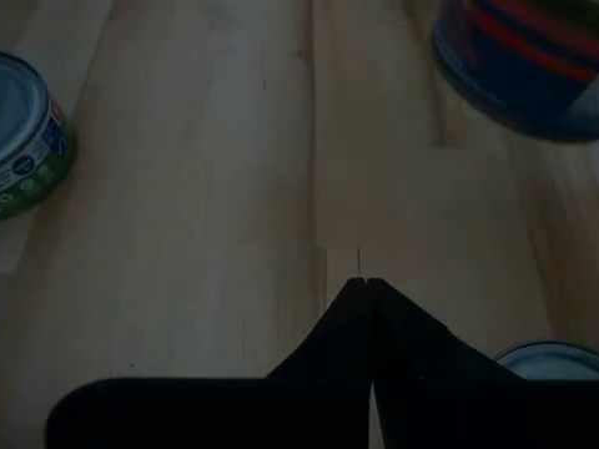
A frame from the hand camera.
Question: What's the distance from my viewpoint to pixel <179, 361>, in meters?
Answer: Somewhere near 0.174m.

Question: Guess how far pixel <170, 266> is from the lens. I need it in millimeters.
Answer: It's roughly 194mm from the lens.

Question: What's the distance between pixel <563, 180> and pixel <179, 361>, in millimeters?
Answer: Roughly 223mm in a straight line.

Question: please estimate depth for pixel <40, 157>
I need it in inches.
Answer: Looks like 7.8in.

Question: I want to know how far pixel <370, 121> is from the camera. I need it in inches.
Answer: 9.4in, roughly.

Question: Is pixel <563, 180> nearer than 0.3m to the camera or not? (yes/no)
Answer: yes

